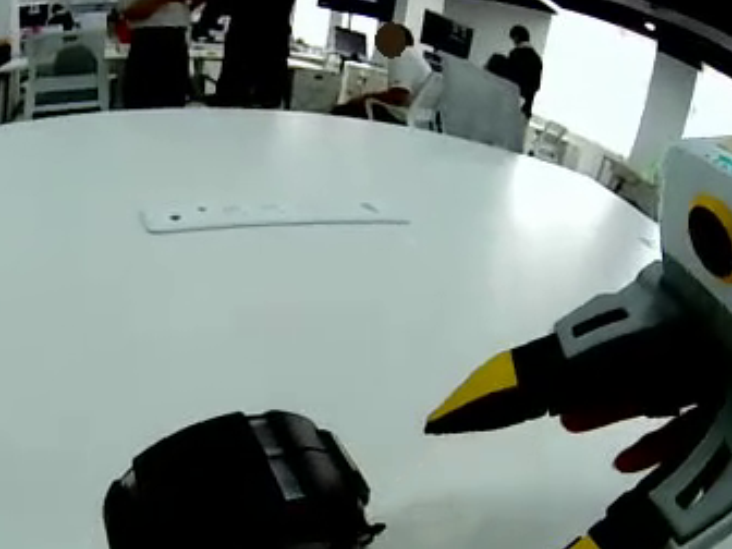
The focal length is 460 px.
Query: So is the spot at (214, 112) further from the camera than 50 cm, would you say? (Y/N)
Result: Y.
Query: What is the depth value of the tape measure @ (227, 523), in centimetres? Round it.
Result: 10
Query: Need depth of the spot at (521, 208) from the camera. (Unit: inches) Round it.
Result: 31
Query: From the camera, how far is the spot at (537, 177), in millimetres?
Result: 1127
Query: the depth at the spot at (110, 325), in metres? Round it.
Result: 0.25
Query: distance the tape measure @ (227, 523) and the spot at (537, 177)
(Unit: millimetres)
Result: 1178
